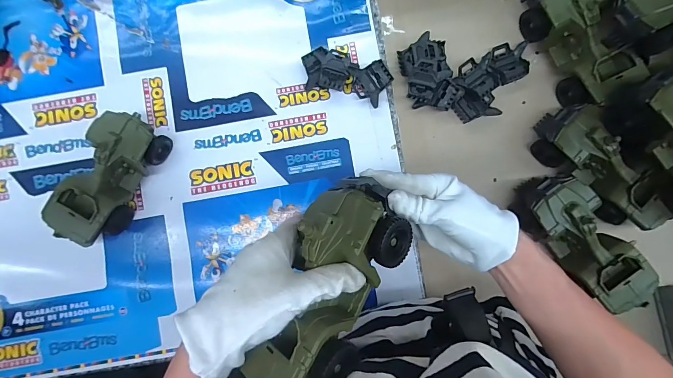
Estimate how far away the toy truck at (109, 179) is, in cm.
48.5
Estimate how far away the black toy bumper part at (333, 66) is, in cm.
51.4
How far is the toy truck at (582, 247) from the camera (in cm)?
46.9
